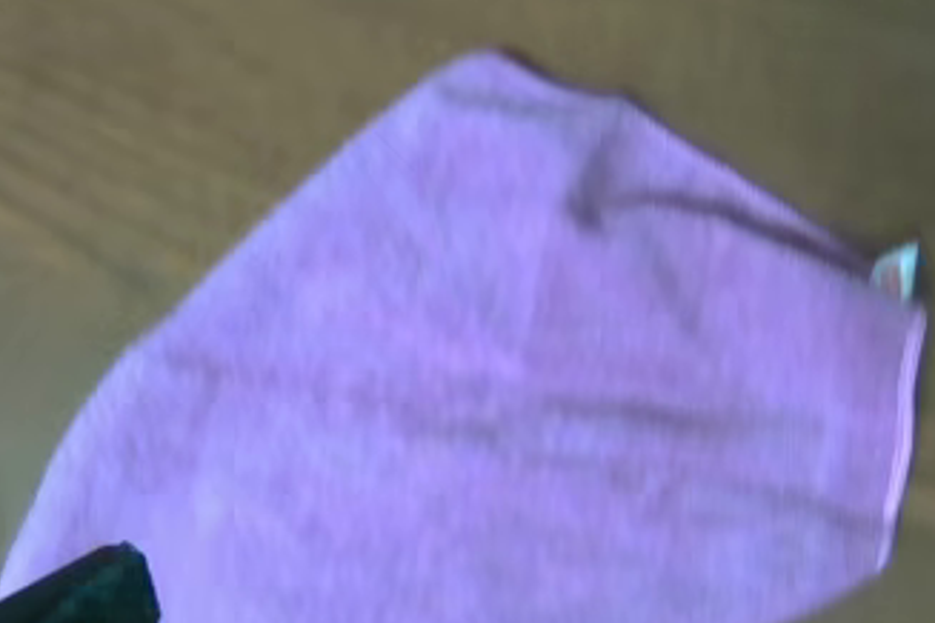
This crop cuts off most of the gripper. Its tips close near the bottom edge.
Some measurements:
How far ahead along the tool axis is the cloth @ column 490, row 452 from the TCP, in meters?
Roughly 0.203m ahead of the tips.

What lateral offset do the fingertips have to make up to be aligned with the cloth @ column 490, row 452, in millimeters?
38mm left or so.

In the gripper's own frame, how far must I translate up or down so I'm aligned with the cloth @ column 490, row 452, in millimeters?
Move the gripper 125mm down.

